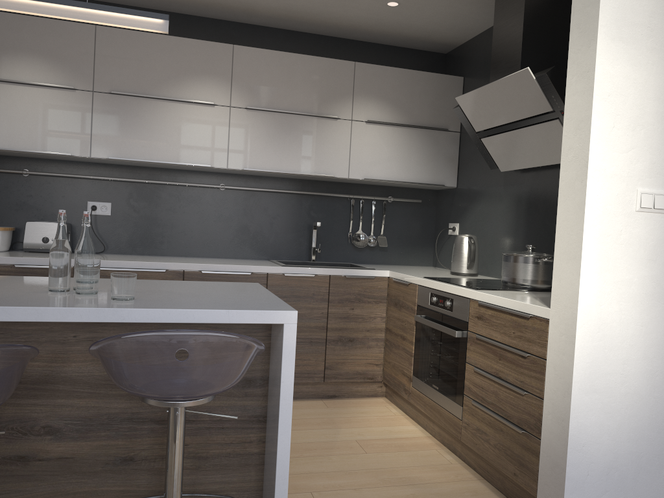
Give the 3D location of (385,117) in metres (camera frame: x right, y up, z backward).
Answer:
(0.37, 0.91, -3.99)

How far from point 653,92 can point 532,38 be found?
1.02 m

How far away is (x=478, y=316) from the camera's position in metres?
2.66

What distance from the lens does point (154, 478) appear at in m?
1.85

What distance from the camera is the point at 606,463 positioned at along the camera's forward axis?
2096 mm

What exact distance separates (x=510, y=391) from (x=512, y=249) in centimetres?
127

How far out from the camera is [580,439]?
206 centimetres

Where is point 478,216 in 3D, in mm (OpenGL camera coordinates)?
(986, 216, -3862)

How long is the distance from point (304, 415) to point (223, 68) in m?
2.22

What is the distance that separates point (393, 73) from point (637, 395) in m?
2.66

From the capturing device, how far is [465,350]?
2776 mm

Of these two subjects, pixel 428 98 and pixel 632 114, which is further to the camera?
pixel 428 98

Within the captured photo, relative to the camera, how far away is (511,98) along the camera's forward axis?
9.70ft

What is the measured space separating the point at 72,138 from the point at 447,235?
2617 mm

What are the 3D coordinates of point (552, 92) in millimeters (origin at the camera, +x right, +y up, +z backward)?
(1025, 729, -2676)

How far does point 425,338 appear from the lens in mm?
3197

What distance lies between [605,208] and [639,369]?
0.61 m

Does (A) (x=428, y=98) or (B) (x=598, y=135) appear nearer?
(B) (x=598, y=135)

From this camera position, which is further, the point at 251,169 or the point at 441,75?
the point at 441,75

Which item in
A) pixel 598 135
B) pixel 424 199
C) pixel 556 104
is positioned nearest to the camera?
pixel 598 135

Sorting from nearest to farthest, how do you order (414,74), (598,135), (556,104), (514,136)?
(598,135)
(556,104)
(514,136)
(414,74)

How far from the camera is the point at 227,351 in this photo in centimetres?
149

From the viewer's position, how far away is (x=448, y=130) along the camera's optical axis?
4.12 metres
